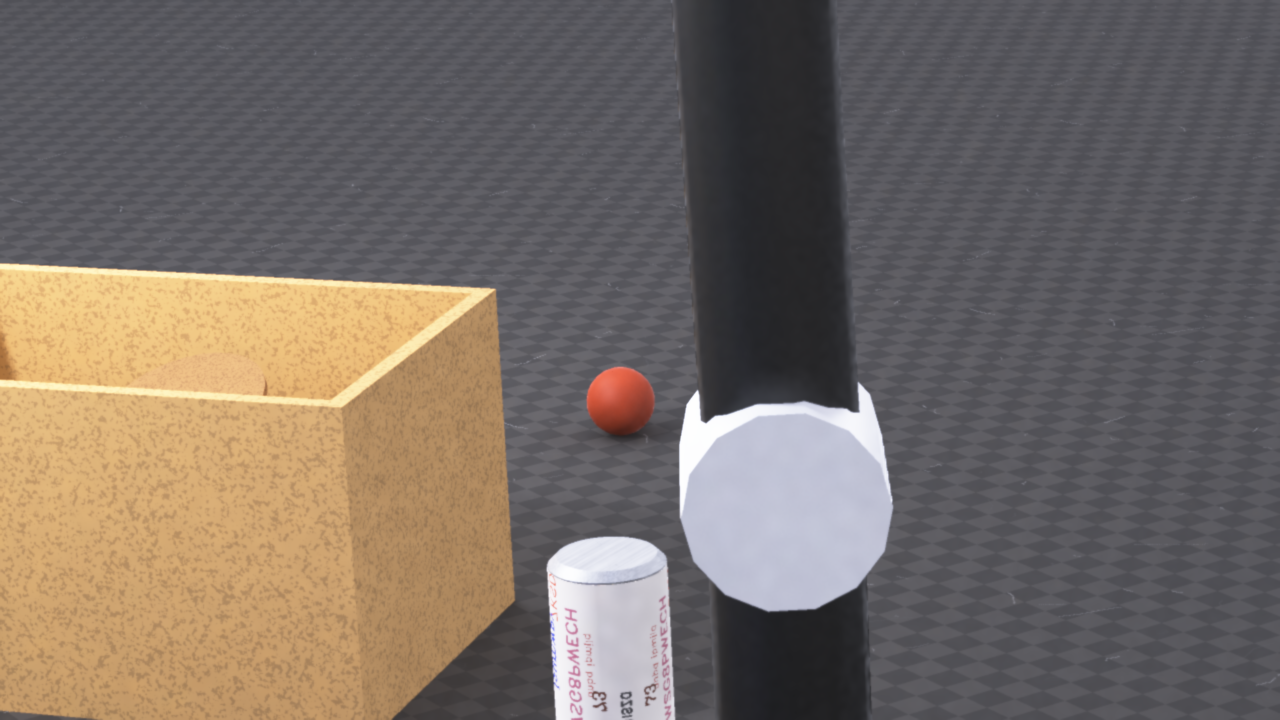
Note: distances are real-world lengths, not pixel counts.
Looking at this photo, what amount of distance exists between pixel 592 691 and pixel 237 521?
9.39 inches

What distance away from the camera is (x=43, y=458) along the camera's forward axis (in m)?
2.017

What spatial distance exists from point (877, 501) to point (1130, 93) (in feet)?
5.034

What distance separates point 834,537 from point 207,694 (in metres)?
0.444

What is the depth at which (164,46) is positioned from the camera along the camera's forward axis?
3508mm

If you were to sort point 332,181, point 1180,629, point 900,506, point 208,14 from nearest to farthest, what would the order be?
point 1180,629, point 900,506, point 332,181, point 208,14

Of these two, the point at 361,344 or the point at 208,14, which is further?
the point at 208,14

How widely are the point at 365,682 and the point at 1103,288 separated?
2.730 feet

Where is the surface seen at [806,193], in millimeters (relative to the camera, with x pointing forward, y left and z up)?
(1677, -67, 67)

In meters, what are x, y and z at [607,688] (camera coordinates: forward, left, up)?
(1.838, 0.014, -0.145)

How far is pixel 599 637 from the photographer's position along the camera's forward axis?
6.007ft

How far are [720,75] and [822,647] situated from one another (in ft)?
0.812

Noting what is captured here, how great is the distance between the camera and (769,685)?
173.6cm

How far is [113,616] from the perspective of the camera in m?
2.030

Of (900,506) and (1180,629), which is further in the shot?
(900,506)

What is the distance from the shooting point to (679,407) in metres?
2.486

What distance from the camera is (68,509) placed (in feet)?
6.628

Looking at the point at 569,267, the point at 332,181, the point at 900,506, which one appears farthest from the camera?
the point at 332,181

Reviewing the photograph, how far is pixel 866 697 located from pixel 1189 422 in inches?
27.42

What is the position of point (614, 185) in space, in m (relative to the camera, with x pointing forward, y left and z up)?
(2.993, 0.018, 0.125)

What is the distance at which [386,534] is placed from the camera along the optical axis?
2.013 meters

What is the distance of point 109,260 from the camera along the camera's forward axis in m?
2.865

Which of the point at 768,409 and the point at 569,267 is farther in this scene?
the point at 569,267
